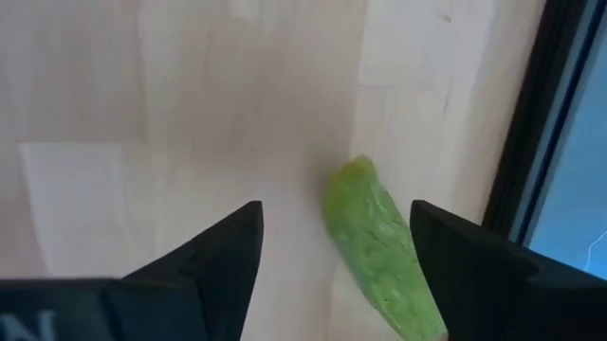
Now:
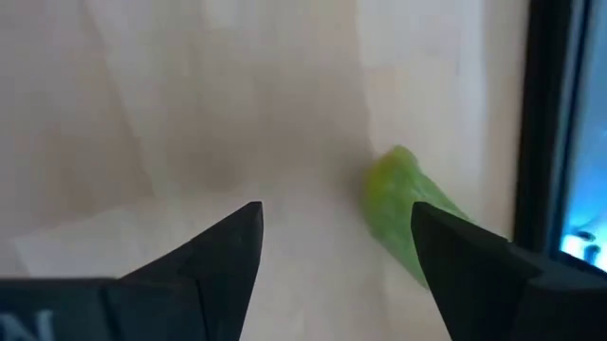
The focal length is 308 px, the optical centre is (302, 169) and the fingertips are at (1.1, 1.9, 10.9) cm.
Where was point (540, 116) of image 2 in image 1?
[515, 165]
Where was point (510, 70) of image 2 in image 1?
[497, 117]
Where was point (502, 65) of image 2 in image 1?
[489, 111]
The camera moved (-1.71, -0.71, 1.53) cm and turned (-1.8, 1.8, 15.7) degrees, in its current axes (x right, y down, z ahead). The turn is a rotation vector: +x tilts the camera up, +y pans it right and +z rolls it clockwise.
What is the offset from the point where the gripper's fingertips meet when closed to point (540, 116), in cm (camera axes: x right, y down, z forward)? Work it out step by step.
Same point in image 1: (515, 165)
Lens distortion: small
With the camera's turn undone = (515, 165) rotated by (1.8, -1.8, -15.7) degrees = (492, 100)
Shift in x = 492 - 540 = -48 px
Pixels from centre = 492 - 302 = 190 px
Depth = (focal length * move right - pixels from centre * move ahead) / shift = (308 * (-1.71) - 190 * 1.53) / (-48) = (-526.68 - 290.7) / (-48) = -817.38 / (-48) = 17.0 cm
Right of the camera: about 13.3 cm
Down from the camera: about -2.9 cm
From the fingertips = (right, down, depth) - fingertips = (13.3, -2.9, 17.0) - (1.1, 1.9, 10.9) = (12.2, -4.8, 6.1) cm
Between the fingers? no
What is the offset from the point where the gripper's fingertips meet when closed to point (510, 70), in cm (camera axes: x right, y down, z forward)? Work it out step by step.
Same point in image 1: (497, 117)
Lens distortion: small
With the camera's turn undone = (497, 117) rotated by (1.8, -1.8, -15.7) degrees = (463, 59)
Shift in x = 463 - 510 = -47 px
Pixels from centre = 463 - 302 = 161 px
Depth = (focal length * move right - pixels from centre * move ahead) / shift = (308 * (-1.71) - 161 * 1.53) / (-47) = (-526.68 - 246.33) / (-47) = -773.01 / (-47) = 16.4 cm
Right of the camera: about 11.3 cm
Down from the camera: about -5.3 cm
From the fingertips = (right, down, depth) - fingertips = (11.3, -5.3, 16.4) - (1.1, 1.9, 10.9) = (10.2, -7.2, 5.5) cm
Between the fingers? no
